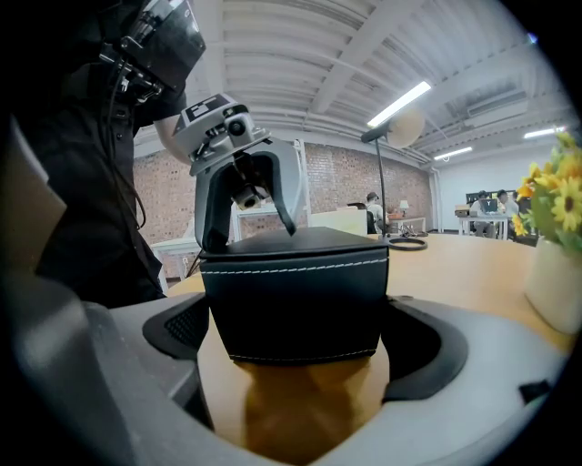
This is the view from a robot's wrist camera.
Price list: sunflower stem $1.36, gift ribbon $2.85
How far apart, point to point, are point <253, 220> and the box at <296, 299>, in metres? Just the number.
2.23

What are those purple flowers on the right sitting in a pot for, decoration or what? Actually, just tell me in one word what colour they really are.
Yellow

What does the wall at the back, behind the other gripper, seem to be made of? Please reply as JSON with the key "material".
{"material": "brick"}

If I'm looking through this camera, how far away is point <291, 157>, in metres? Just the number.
0.10

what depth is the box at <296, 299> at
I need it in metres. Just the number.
0.08

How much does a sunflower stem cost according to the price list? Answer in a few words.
$1.36 per stem

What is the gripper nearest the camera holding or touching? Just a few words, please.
A dark box with white stitching

